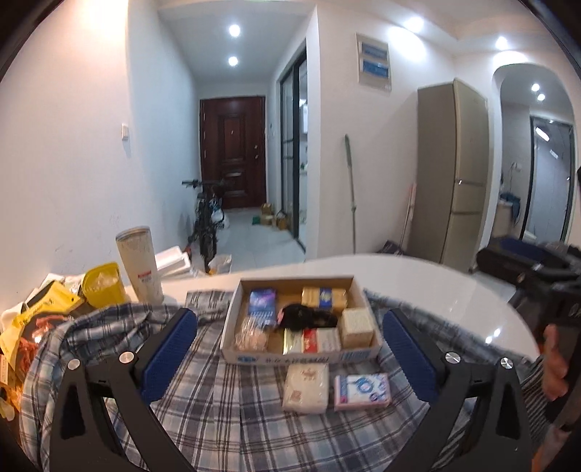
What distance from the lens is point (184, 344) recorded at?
8.8 centimetres

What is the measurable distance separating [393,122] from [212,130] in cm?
316.8

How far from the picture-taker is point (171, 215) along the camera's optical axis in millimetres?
1951

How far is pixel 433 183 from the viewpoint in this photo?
5.015 feet

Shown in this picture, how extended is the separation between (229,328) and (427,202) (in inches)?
73.99

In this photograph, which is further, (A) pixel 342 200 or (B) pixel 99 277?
(A) pixel 342 200

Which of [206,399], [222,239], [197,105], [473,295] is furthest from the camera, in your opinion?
[197,105]

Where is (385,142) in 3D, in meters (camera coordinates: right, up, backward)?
(0.762, 0.820, -1.534)

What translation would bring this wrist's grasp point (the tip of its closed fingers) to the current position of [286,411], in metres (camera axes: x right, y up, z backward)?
(-0.005, -0.179, -0.099)

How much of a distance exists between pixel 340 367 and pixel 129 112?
1554 millimetres

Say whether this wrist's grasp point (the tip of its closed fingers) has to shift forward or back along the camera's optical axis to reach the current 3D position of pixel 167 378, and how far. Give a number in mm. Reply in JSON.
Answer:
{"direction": "back", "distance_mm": 62}

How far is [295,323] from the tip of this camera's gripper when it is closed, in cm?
22.9

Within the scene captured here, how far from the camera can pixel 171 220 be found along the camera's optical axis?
1960 mm

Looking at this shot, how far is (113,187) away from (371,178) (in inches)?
68.57

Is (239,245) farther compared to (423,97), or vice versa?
(239,245)

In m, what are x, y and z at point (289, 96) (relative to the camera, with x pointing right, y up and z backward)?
(-0.006, 1.840, -2.330)

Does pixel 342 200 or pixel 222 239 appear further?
pixel 222 239

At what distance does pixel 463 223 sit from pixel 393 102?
1.149 metres

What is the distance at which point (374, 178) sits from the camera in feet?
5.325

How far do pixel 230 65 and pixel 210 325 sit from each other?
343.1cm

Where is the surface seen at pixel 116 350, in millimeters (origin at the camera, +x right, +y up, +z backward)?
(-290, -175, -254)

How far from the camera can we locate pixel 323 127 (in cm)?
139.9

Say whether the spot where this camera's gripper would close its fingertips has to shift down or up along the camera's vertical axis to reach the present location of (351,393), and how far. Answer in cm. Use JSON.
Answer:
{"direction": "down", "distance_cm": 15.3}

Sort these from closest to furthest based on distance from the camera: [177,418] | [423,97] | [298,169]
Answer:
[177,418], [423,97], [298,169]

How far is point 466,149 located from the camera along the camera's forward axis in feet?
3.826

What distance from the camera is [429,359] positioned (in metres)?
0.064

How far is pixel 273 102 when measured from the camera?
3.040m
